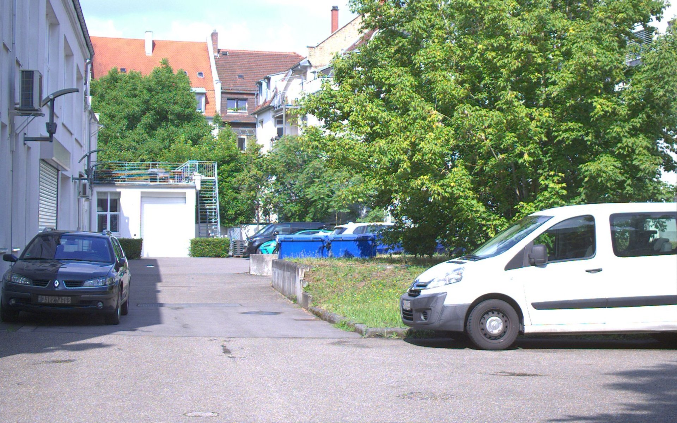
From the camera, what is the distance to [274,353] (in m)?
14.5

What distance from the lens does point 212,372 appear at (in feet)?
40.3

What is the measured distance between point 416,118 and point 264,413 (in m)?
14.7

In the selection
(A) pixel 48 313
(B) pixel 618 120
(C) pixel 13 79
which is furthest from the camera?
(B) pixel 618 120

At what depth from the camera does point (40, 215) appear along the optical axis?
84.5 feet

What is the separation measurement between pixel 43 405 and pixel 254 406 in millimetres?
1706

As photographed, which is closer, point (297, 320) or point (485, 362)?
point (485, 362)

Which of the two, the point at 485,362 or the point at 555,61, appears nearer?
the point at 485,362

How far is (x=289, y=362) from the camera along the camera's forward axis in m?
13.3

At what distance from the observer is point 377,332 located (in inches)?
692

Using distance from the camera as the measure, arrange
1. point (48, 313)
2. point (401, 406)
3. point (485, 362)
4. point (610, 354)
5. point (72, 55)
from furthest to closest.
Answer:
point (72, 55), point (48, 313), point (610, 354), point (485, 362), point (401, 406)

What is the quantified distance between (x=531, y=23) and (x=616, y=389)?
13.4 m

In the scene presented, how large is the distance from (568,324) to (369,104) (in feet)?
34.9

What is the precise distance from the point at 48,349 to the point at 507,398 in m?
6.89

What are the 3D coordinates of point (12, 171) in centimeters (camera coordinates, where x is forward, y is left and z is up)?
(2013, 540, 59)

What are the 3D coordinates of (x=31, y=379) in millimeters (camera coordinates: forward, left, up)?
(11574, 2917, -1637)

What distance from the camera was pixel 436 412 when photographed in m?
9.37

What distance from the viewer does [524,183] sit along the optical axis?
24847mm

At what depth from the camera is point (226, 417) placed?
9.02 metres

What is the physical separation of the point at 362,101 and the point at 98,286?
894 centimetres

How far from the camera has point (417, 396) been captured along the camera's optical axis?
33.8 feet

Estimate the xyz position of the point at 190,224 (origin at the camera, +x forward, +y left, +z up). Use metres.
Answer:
(67.36, 8.11, -0.93)

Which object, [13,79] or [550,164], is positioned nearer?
[13,79]
